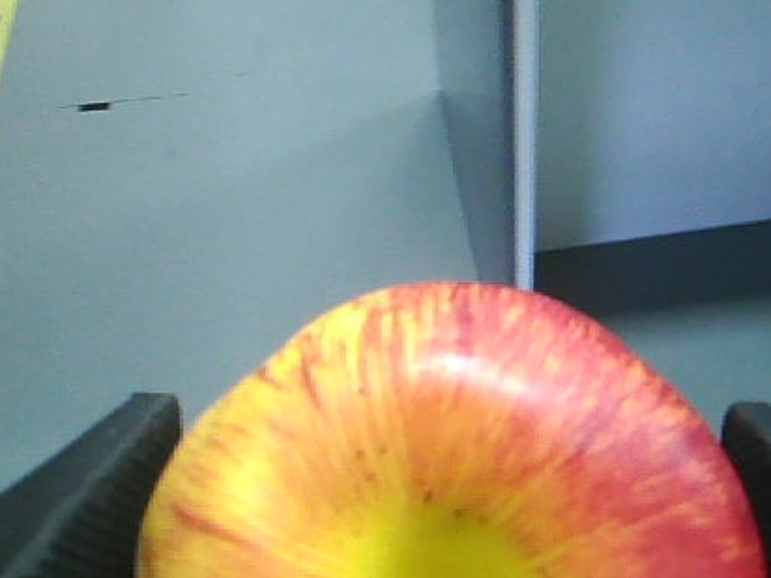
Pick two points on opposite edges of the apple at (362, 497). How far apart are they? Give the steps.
Real span ~ 6.5 cm
Opposite edges: (152, 497), (745, 497)
Span in the image = 745 - 152 = 593 px
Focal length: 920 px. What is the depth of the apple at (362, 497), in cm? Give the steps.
Depth = focal length * real span / span in the image = 920 * 6.5 / 593 = 10.1 cm
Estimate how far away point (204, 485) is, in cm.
9.8
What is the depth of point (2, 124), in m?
1.95
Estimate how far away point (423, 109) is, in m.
1.90
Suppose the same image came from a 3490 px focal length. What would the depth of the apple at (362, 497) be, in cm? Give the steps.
Depth = focal length * real span / span in the image = 3490 * 6.5 / 593 = 38.3 cm
